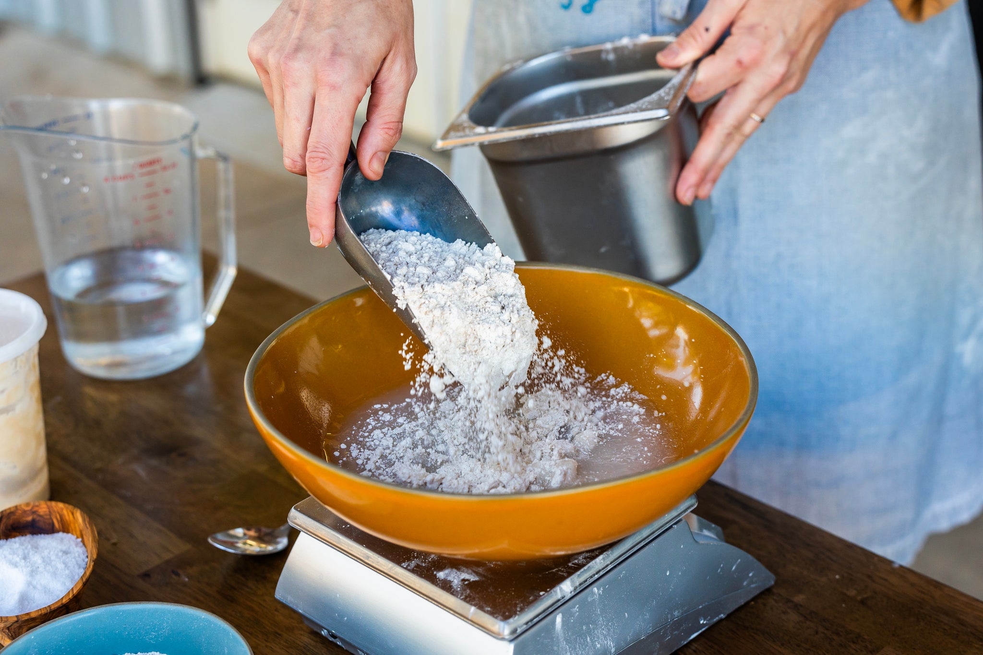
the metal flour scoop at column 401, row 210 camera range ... 91.6 cm.
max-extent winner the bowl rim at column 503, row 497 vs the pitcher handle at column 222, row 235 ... The bowl rim.
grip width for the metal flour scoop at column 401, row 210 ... 8.3 cm.
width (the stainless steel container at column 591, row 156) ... 16.9 cm.
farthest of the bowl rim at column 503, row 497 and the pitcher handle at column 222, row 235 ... The pitcher handle.
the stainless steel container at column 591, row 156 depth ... 98.2 cm.
